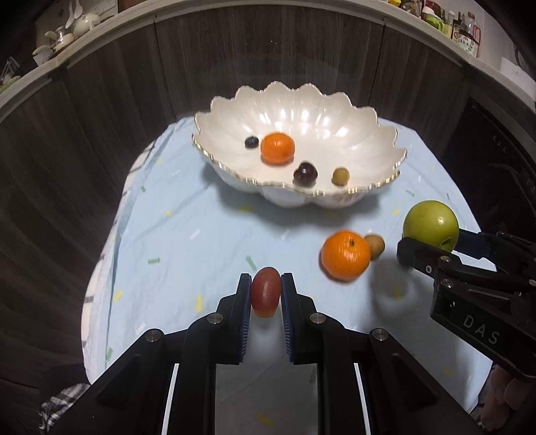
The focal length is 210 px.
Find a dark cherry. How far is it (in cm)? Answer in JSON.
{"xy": [306, 174], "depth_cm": 23.2}
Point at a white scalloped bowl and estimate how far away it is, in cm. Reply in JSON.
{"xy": [332, 133], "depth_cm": 31.5}
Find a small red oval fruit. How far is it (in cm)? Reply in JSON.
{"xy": [267, 281], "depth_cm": 11.1}
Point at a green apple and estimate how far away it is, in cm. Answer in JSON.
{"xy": [430, 222], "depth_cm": 10.6}
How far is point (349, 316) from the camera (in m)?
0.162
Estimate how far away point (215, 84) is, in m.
0.443
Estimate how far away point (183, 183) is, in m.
0.251
